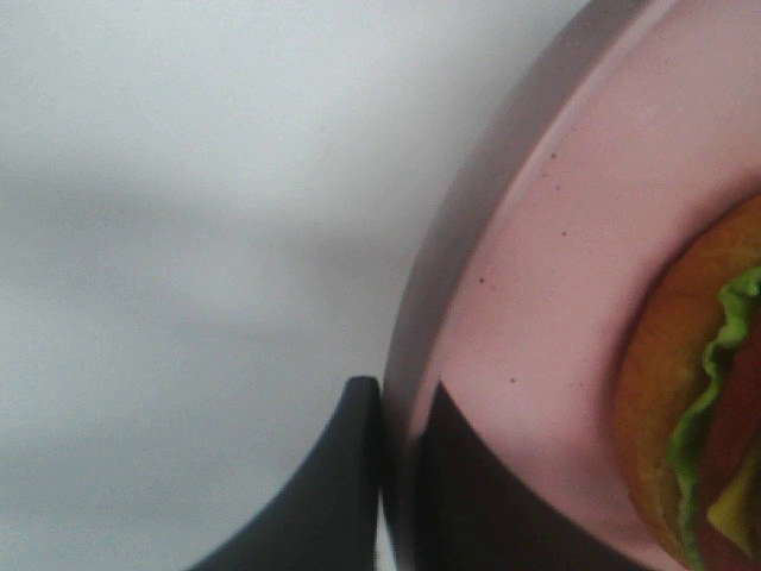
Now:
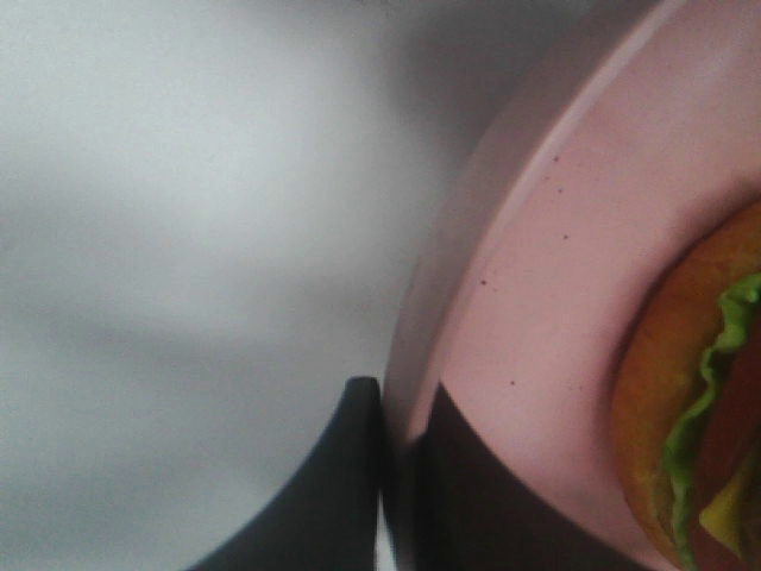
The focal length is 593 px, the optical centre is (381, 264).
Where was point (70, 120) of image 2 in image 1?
[369, 35]
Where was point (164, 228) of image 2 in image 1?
[432, 124]
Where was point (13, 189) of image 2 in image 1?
[331, 98]
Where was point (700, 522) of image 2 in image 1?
moved
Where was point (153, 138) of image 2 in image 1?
[426, 44]
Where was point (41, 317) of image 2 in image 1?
[349, 205]
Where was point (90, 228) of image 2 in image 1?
[382, 128]
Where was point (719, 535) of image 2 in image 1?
moved
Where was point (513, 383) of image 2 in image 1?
moved
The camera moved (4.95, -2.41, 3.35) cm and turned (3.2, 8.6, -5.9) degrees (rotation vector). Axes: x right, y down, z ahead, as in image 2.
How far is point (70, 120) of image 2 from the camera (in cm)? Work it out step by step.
Same point in image 1: (369, 35)
Lens distortion: small
Corrected for the turn = (369, 35) rotated by (-3.2, -8.6, 5.9) degrees = (302, 65)
Parallax in x = 302 − 70 = 232 px
Pixels from centre = 302 − 381 = -79 px
Depth = (focal length × move right − pixels from centre × move ahead) ÷ parallax = (593 × 4.95 − (-79) × 3.35) ÷ 232 = (2935.35 − (-264.65)) ÷ 232 = 3200 ÷ 232 = 13.8 cm
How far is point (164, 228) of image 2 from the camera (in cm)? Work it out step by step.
Same point in image 1: (432, 124)
Lens distortion: small
Corrected for the turn = (432, 124) rotated by (-3.2, -8.6, 5.9) degrees = (355, 160)
Parallax in x = 355 − 164 = 191 px
Pixels from centre = 355 − 381 = -26 px
Depth = (focal length × move right − pixels from centre × move ahead) ÷ parallax = (593 × 4.95 − (-26) × 3.35) ÷ 191 = (2935.35 − (-87.1)) ÷ 191 = 3022.45 ÷ 191 = 15.8 cm
